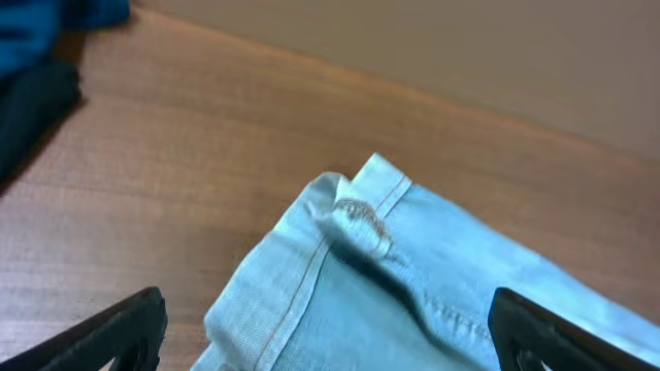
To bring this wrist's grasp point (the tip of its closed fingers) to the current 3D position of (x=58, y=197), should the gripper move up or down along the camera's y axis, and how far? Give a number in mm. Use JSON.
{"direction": "up", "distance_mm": 28}

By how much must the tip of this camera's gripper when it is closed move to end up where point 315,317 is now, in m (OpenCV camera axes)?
(-0.008, 0.039, 0.089)

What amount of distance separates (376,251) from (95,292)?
0.154 meters

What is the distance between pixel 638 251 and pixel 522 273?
0.154 metres

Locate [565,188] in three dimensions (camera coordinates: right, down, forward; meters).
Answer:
(0.228, 0.002, 0.322)

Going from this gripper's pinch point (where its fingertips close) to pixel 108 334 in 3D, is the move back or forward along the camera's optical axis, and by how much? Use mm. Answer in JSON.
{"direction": "back", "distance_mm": 24}

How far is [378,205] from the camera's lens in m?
0.236

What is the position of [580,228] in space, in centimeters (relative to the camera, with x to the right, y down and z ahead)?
(22.3, 3.7, 29.6)

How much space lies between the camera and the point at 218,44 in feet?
0.926

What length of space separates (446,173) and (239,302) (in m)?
0.193

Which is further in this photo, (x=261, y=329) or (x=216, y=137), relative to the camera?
(x=216, y=137)

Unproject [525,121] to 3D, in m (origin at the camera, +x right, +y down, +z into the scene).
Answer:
(0.212, -0.071, 0.361)

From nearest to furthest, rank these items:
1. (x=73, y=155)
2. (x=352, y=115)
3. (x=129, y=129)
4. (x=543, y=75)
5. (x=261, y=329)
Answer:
(x=261, y=329)
(x=73, y=155)
(x=129, y=129)
(x=352, y=115)
(x=543, y=75)

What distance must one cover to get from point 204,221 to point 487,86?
28.5 centimetres

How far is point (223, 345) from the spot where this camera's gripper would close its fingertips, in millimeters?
97

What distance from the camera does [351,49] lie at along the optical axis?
0.975 feet

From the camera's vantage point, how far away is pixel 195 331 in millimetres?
164

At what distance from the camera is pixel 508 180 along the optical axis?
30.1cm

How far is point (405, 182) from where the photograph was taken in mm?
255

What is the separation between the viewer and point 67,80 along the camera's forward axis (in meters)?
0.212

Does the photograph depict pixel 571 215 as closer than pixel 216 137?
No

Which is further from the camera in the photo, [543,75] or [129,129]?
[543,75]

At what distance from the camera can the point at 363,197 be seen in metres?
0.236

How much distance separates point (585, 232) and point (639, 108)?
0.156m

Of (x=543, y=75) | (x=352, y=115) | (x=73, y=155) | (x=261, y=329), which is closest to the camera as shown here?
(x=261, y=329)

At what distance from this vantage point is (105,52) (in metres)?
0.242

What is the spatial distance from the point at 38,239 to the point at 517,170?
1.170 feet
